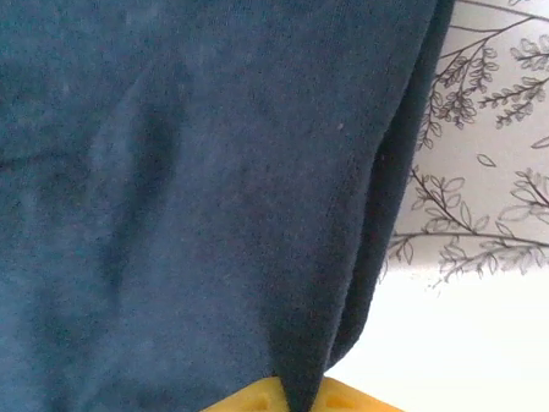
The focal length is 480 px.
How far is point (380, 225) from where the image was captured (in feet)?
0.445

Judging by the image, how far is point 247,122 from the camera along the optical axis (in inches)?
5.83

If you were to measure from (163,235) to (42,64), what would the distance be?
0.077 meters

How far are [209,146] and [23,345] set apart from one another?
0.355ft

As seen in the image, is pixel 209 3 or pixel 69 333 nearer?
pixel 209 3

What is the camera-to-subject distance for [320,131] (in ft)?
0.460

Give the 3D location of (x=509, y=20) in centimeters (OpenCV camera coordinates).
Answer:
(6.8, -5.4, 13.6)

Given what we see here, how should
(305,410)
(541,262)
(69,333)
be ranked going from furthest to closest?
(69,333) > (541,262) > (305,410)

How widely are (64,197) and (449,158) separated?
0.132 m

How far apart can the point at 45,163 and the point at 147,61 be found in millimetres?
54

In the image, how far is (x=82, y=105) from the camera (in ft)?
0.557

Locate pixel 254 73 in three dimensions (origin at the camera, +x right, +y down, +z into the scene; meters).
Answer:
(-0.006, -0.040, 0.147)

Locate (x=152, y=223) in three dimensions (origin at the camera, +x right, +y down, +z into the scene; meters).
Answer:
(-0.041, 0.006, 0.160)

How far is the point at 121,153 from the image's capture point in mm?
162

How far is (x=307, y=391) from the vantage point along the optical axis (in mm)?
82

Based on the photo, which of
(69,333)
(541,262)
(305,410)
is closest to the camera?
(305,410)

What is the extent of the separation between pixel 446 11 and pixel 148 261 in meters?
0.120

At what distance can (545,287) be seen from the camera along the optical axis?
0.451ft

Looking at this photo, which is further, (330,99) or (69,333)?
(69,333)

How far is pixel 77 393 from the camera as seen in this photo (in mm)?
175

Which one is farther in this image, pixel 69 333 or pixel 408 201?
pixel 69 333

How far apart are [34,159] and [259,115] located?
8.9 centimetres

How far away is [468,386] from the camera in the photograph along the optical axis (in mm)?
146
